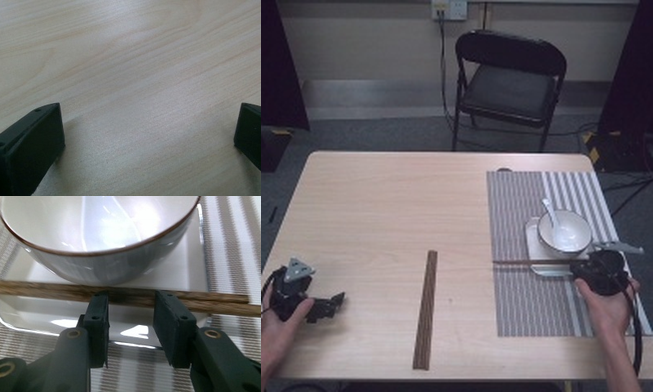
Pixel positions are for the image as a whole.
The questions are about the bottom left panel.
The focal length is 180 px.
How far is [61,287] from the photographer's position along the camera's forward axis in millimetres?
109

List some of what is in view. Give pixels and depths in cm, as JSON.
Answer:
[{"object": "white bowl", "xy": [99, 245], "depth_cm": 13.0}, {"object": "white square plate", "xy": [189, 273], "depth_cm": 14.5}]

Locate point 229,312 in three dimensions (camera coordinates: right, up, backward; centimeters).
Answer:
(5.2, -1.0, -9.8)

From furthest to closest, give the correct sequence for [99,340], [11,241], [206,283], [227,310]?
[11,241] → [206,283] → [227,310] → [99,340]

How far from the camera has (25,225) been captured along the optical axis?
0.107 m

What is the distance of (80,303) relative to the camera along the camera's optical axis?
13.7 cm

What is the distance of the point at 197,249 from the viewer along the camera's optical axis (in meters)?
0.154

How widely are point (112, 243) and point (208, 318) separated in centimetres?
8.7

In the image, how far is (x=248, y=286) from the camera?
0.471 feet

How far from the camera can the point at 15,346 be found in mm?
123

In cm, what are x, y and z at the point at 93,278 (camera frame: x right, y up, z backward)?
(-2.0, 0.8, -9.3)

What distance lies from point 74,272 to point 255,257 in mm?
150

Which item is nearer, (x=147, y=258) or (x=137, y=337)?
(x=147, y=258)

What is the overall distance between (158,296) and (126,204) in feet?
0.261

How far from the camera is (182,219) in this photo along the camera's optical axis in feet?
0.264

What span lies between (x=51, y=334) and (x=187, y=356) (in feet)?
0.316

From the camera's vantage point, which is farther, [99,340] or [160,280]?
[160,280]

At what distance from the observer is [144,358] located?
0.119 meters
